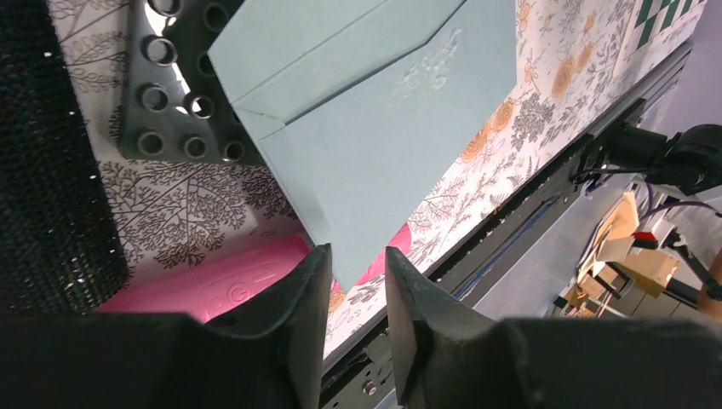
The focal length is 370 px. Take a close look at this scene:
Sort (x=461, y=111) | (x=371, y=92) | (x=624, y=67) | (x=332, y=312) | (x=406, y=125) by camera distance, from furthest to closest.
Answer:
(x=624, y=67), (x=332, y=312), (x=461, y=111), (x=406, y=125), (x=371, y=92)

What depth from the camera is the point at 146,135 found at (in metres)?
0.128

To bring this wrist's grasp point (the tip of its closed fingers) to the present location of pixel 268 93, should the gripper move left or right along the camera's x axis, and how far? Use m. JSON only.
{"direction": "left", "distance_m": 0.030}

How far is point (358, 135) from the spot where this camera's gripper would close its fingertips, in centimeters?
5.4

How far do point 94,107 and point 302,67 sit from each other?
0.074m

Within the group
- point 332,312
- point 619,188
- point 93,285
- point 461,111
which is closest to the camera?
point 93,285

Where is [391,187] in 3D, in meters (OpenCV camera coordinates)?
(0.015, -0.011, 0.196)

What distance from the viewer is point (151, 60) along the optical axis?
121mm

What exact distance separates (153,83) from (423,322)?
12.0 cm

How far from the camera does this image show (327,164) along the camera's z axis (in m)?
0.156

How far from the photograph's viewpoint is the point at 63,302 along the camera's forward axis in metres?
0.113

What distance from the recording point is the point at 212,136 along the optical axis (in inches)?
5.73

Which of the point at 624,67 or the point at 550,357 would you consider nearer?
the point at 550,357

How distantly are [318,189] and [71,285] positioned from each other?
0.090 metres

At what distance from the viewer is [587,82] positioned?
0.417 metres

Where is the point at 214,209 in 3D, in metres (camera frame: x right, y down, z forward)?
(-0.071, 0.000, 0.175)

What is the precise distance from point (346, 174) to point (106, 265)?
0.318ft

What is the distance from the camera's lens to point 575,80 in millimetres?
391

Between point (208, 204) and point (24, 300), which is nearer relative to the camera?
point (24, 300)

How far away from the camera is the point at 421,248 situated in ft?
1.081

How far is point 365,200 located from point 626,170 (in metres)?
0.503

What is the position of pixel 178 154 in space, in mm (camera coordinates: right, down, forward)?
(-71, -21, 141)

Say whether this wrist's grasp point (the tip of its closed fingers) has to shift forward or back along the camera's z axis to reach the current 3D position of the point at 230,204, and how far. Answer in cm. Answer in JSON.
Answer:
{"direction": "forward", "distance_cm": 3.0}

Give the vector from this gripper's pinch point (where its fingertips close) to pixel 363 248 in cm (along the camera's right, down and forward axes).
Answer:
(0.2, 0.2, 4.1)

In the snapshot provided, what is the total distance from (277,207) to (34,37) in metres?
0.124

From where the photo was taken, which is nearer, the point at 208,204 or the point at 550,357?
the point at 550,357

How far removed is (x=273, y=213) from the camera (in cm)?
20.0
